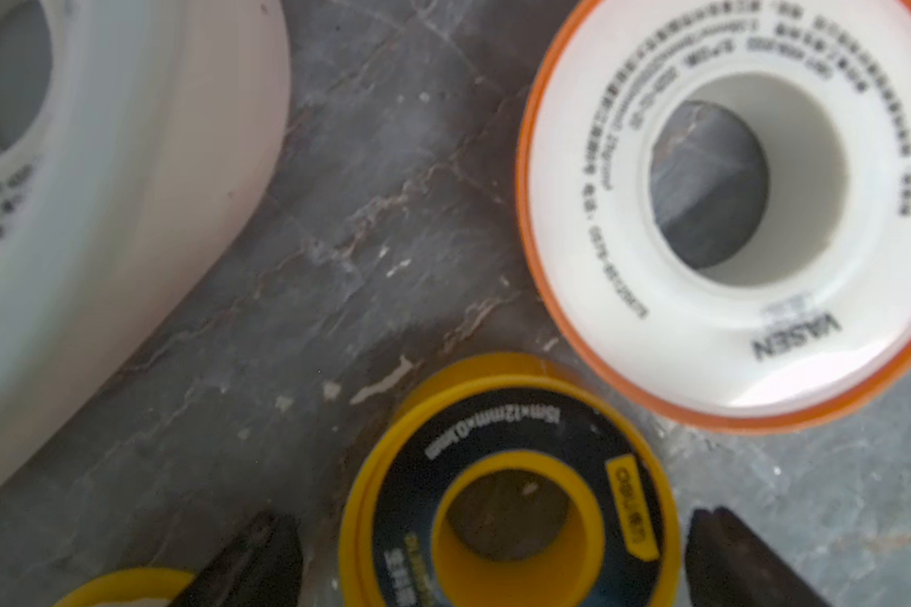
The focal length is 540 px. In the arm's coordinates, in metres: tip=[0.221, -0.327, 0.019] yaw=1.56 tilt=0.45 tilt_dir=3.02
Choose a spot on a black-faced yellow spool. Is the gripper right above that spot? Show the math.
Black-faced yellow spool: pixel (508, 540)
Going straight down, the gripper lands at: (488, 497)
Offset right in the image ≈ 0.004 m
Offset up in the image ≈ -0.008 m
Image right, in the arm's axes = (cos(yaw), sin(yaw)) = (cos(1.56), sin(1.56)) = (0.011, 1.000)
Image up, in the arm's axes = (-sin(yaw), cos(yaw)) = (-1.000, 0.011)
Move = offset right · image right + offset up · image up = 0.004 · (0.011, 1.000) + (-0.008) · (-1.000, 0.011) = (0.008, 0.004) m
New position = tip + move = (0.221, -0.327) + (0.008, 0.004) = (0.229, -0.323) m
Distance to move = √(0.008² + 0.004²) = 0.009 m
Lined up (within 0.02 m)? 0.009 < 0.02, so yes
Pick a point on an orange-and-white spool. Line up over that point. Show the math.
Orange-and-white spool: pixel (751, 174)
Going straight down, the gripper lands at: (488, 497)
Offset right in the image ≈ 0.050 m
Offset up in the image ≈ 0.060 m
Image right, in the arm's axes = (cos(yaw), sin(yaw)) = (cos(1.56), sin(1.56)) = (0.011, 1.000)
Image up, in the arm's axes = (-sin(yaw), cos(yaw)) = (-1.000, 0.011)
Move = offset right · image right + offset up · image up = 0.050 · (0.011, 1.000) + 0.060 · (-1.000, 0.011) = (-0.059, 0.051) m
New position = tip + move = (0.221, -0.327) + (-0.059, 0.051) = (0.162, -0.276) m
Distance to move = √((-0.059)² + 0.051²) = 0.078 m
Lined up already (within 0.02 m)? 0.078 ≥ 0.02, so no
